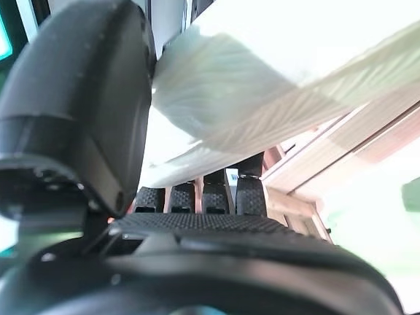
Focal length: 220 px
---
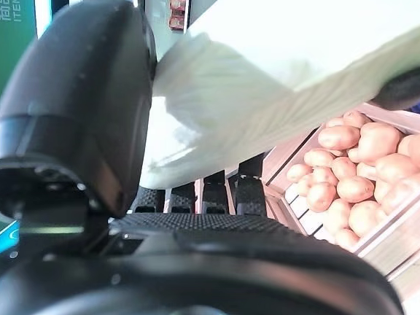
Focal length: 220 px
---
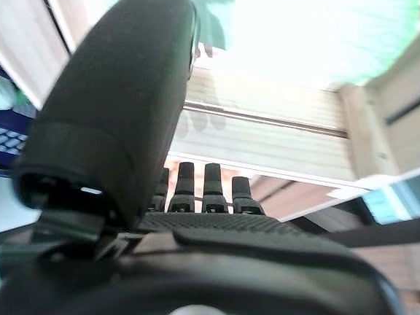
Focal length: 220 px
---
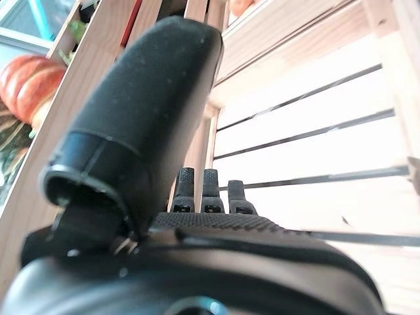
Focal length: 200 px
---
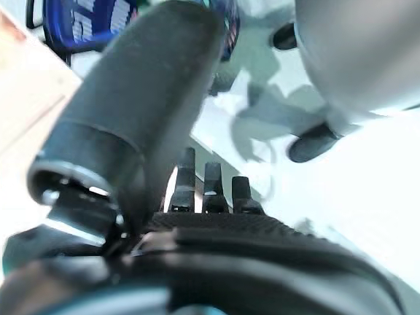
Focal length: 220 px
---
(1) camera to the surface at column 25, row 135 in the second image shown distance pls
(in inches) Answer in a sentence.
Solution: The surface at column 25, row 135 in the second image shown appears at a camera distance of 1.8 in.
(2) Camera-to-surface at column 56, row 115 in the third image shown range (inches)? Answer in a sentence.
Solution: The estimated depth of the surface at column 56, row 115 in the third image shown from the camera is 1.9 in.
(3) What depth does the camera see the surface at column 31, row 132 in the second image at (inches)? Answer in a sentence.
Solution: The surface at column 31, row 132 in the second image appears at a camera distance of 1.8 in.
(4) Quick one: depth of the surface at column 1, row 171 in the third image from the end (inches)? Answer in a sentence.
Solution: From the look of it, the surface at column 1, row 171 in the third image from the end is 19.5 in from the camera.
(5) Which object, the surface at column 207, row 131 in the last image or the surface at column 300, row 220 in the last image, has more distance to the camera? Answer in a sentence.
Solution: Checking the surface at column 207, row 131 in the last image against the surface at column 300, row 220 in the last image, the farther from the camera turns out to be the surface at column 207, row 131 in the last image.
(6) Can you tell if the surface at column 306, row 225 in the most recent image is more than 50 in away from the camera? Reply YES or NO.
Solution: NO
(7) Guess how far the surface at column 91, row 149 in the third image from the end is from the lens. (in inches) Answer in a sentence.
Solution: The image puts the surface at column 91, row 149 in the third image from the end at a depth of 1.9 in.
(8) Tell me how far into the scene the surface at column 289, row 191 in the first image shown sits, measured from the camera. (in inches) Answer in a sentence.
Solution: The distance between the lens and the surface at column 289, row 191 in the first image shown is 17.7 in.
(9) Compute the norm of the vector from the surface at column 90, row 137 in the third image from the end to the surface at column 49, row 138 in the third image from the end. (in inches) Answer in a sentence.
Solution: The real-world distance between the surface at column 90, row 137 in the third image from the end and the surface at column 49, row 138 in the third image from the end is approximately 0.3 in.
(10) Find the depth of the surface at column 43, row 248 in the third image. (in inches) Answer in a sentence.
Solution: The surface at column 43, row 248 in the third image is at a depth of 1.9 in.
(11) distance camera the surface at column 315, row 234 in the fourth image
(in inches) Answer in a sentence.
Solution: Relative to the camera, the surface at column 315, row 234 in the fourth image sits at a depth of 10.7 in.
